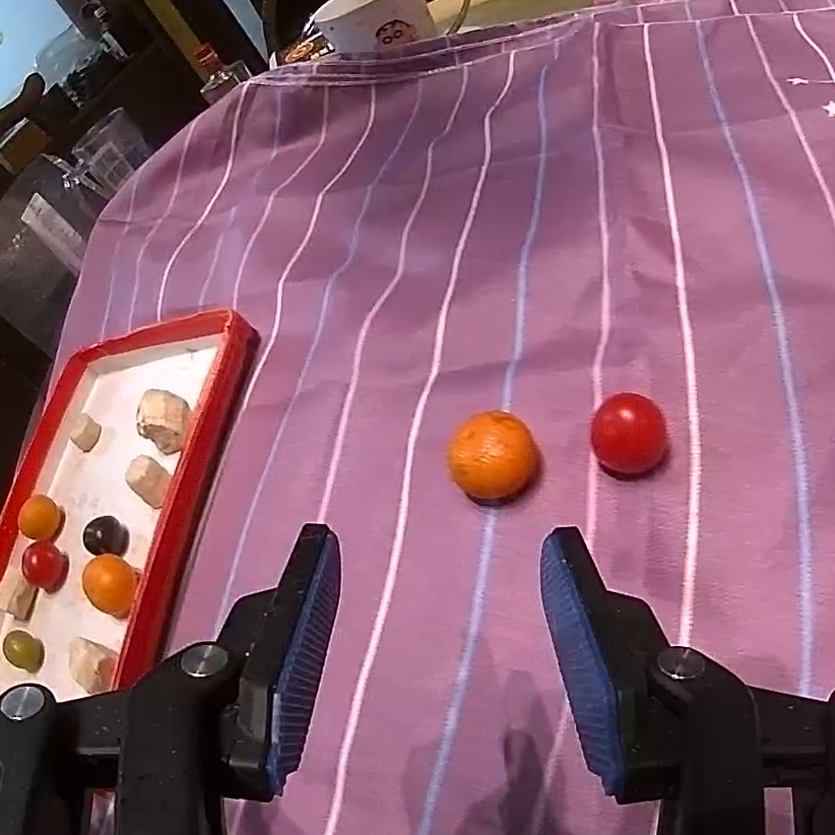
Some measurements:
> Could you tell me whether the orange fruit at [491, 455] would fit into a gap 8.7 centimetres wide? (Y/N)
Y
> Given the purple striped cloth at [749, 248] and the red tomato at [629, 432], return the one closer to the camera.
red tomato
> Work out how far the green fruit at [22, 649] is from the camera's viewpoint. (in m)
0.304
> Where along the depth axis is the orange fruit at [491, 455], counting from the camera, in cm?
24.2
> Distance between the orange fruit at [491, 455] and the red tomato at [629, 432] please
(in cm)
5.5
